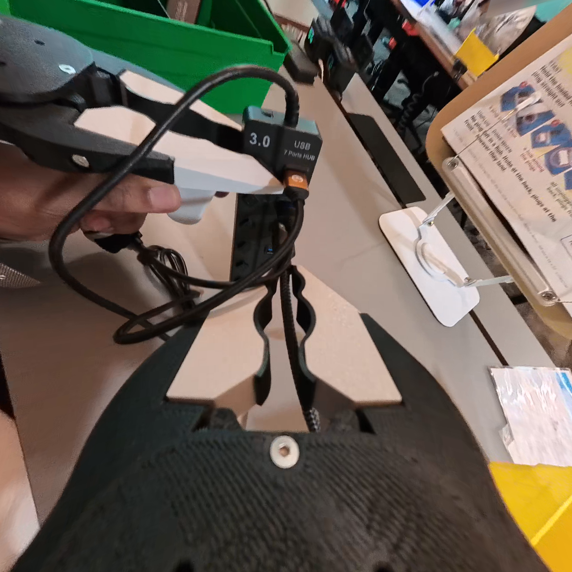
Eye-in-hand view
Query: Estimate how far from the lens the spot at pixel (x=137, y=56) is.
Result: 25.1cm.
Query: Estimate how far from the lens the spot at pixel (x=359, y=532) is.
Result: 4.0cm.
Query: Estimate how far from the lens the spot at pixel (x=16, y=522) is.
Result: 14.9cm.
Query: Estimate how far from the lens the spot at pixel (x=306, y=170) is.
Result: 14.9cm.
Query: Estimate how far from the lens the spot at pixel (x=542, y=258) is.
Result: 26.9cm.
